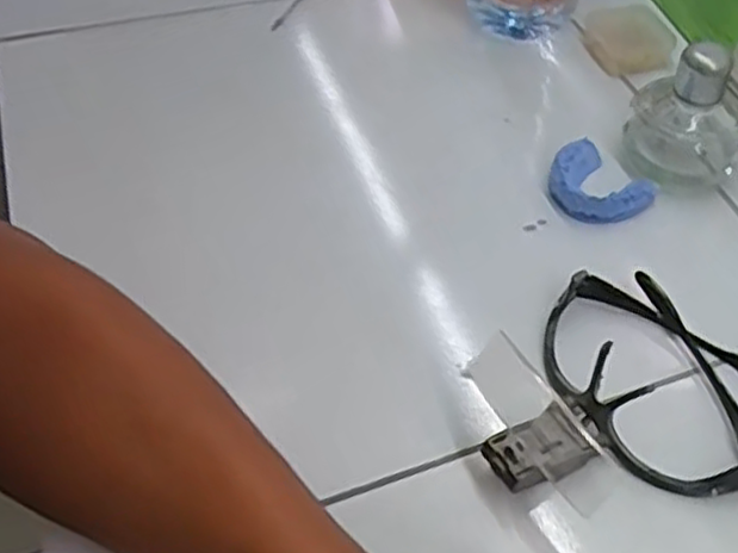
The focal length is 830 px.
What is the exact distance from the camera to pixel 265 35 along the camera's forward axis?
25.38 inches

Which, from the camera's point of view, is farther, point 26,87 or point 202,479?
point 26,87

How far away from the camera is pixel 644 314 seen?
0.42 metres

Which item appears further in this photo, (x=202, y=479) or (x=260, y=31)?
(x=260, y=31)

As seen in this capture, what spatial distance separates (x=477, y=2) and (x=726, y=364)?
14.21 inches

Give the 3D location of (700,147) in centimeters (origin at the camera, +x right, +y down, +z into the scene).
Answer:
(20.1, -7.9, 47.6)

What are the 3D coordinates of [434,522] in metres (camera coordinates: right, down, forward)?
(0.031, 0.112, 0.378)

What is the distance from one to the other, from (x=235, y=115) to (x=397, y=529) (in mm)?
438

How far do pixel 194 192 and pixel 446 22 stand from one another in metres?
0.28

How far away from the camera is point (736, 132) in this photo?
47.6 centimetres

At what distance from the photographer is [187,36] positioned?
0.64m

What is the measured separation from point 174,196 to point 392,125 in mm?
212

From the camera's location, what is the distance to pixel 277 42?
2.116ft

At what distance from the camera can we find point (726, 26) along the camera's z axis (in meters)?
0.56

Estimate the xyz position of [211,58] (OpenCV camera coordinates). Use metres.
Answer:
(-0.119, -0.169, 0.659)

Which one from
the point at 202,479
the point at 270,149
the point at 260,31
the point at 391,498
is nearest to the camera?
the point at 202,479

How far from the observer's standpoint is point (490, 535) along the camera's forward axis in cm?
37.8

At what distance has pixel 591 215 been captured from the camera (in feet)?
1.55

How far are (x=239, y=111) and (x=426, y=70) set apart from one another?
0.16m

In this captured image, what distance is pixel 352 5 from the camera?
651 mm

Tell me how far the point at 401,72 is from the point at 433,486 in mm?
394

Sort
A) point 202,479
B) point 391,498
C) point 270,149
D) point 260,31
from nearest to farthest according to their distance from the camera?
point 202,479, point 391,498, point 260,31, point 270,149

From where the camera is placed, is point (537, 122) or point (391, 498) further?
point (537, 122)
